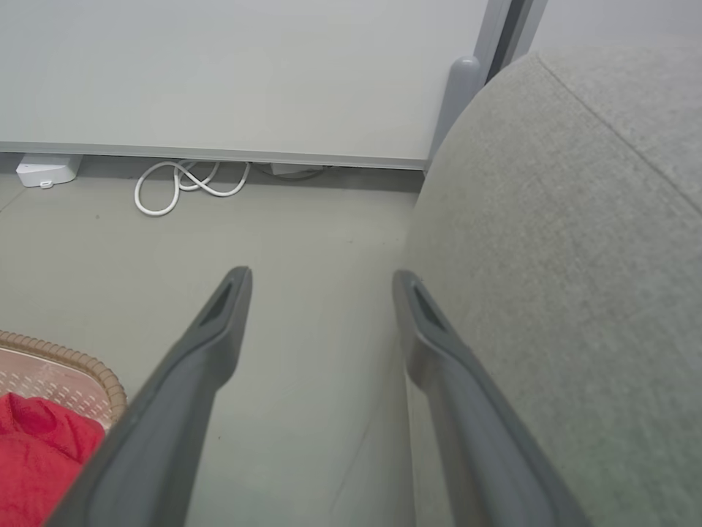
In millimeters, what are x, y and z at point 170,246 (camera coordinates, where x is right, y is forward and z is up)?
(-279, 532, 26)

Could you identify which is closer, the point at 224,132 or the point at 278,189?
the point at 224,132

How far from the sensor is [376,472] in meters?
0.352

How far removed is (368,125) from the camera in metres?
0.562

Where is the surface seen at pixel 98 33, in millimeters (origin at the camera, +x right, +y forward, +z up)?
(-346, 451, 317)

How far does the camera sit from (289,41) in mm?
472

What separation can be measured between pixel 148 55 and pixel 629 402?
618mm

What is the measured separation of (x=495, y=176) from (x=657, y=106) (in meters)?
0.067

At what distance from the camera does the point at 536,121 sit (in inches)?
7.02

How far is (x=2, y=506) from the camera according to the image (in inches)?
7.59

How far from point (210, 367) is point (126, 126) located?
0.632 m

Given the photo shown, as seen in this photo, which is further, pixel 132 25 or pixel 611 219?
pixel 132 25

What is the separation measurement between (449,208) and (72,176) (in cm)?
71.7

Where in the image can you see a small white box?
(48, 169)

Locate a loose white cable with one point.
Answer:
[180, 186]

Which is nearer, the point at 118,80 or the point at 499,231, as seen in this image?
the point at 499,231

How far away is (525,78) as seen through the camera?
0.210 m

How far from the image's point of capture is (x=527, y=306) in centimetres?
14.0

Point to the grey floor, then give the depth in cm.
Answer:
(314, 241), 56.7 cm

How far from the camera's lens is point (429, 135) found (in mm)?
579
